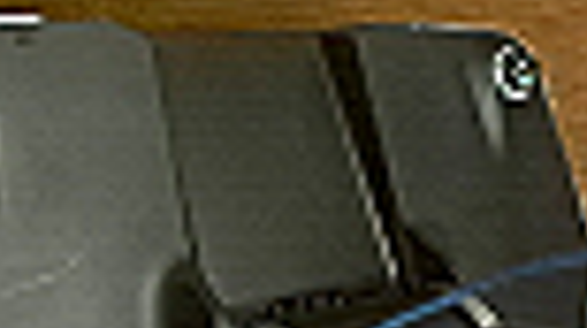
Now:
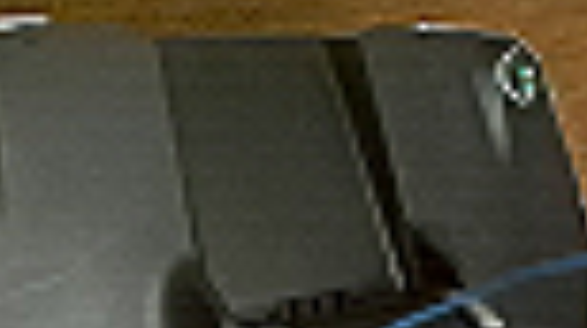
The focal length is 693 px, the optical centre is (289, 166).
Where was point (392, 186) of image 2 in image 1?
[385, 180]
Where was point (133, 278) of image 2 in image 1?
[126, 277]
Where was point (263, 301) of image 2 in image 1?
[255, 299]
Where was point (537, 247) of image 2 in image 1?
[531, 243]
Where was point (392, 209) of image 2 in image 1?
[385, 200]
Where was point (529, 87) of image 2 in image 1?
[524, 84]
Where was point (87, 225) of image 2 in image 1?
[80, 224]
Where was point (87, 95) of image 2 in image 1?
[80, 93]
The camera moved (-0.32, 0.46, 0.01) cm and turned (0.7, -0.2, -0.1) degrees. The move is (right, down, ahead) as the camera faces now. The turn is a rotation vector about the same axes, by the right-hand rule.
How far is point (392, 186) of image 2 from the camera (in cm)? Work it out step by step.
Match in image 1: (385, 180)
Lens distortion: small
Corrected for the turn = (385, 180) rotated by (-0.7, 0.2, 0.1) degrees = (387, 189)
Disparity in x = 387 - 392 = -5 px, too small to triangulate
Depth by eye ≈ 60.0 cm
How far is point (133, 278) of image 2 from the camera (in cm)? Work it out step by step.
Match in image 1: (126, 277)
Lens distortion: small
Corrected for the turn = (126, 277) rotated by (-0.7, 0.2, 0.1) degrees = (128, 285)
Disparity in y = 285 - 278 = 7 px, too small to triangulate
Depth by eye ≈ 47.3 cm
